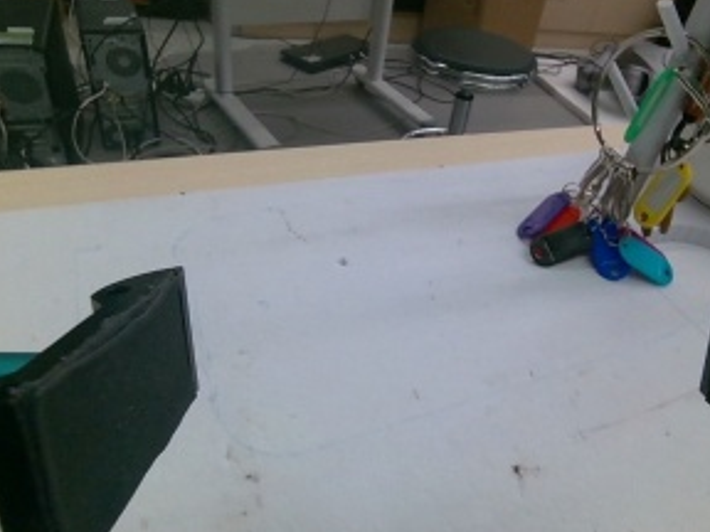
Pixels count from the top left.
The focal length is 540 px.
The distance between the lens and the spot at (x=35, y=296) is 28.7 cm.
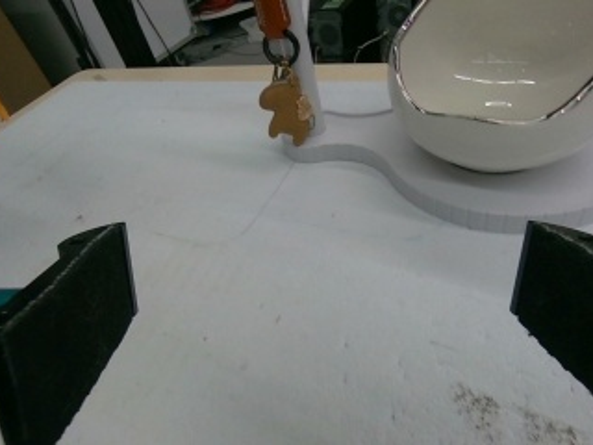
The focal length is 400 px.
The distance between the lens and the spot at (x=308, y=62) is 30.2 cm.
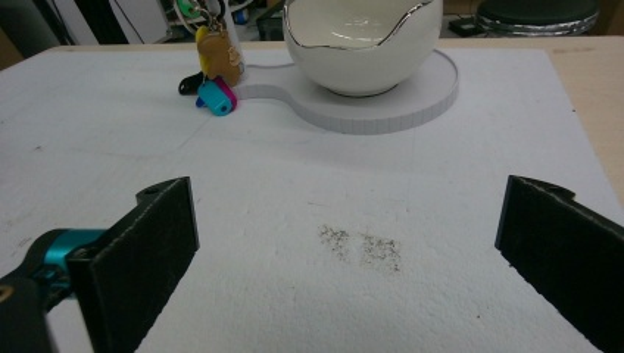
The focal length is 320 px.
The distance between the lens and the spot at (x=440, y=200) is 20.9 cm.
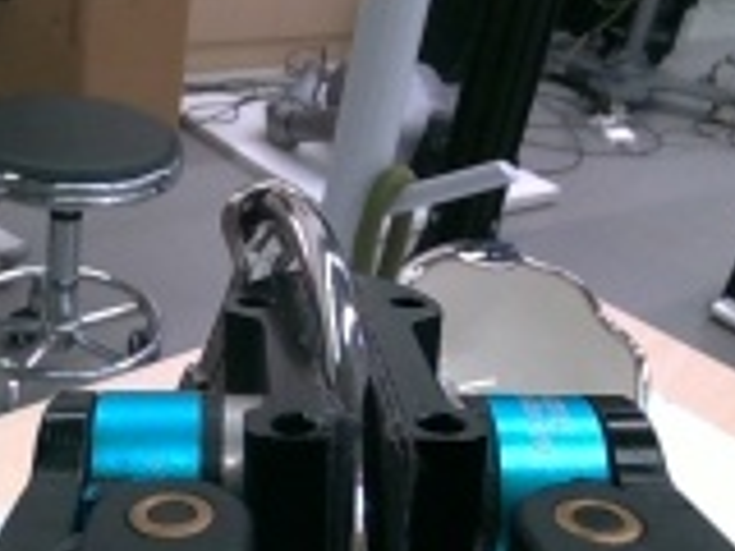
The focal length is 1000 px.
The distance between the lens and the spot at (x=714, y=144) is 347.8 cm.
